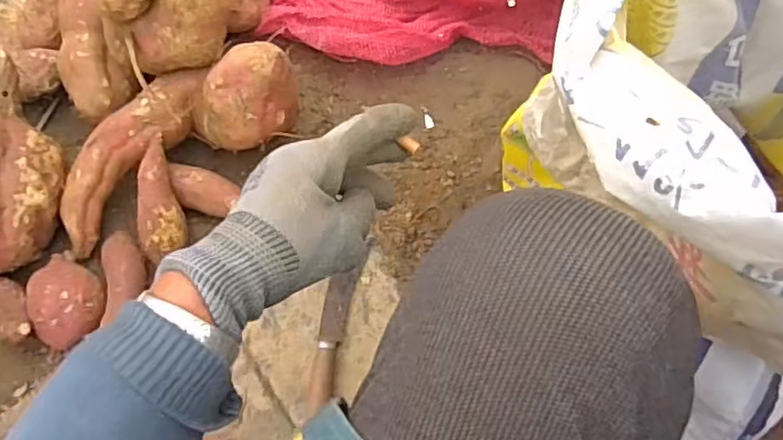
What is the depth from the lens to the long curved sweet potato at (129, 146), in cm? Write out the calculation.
Edges: (205, 69), (67, 237)
Physical size across the view ≈ 26.8 cm
Size in the image = √((205 - 67)² + (237 - 69)²) = 217 px
Focal length ≈ 640 px
Distance from the camera = focal length · physical size / size in the image = 640 · 26.8 / 217 = 79.0 cm
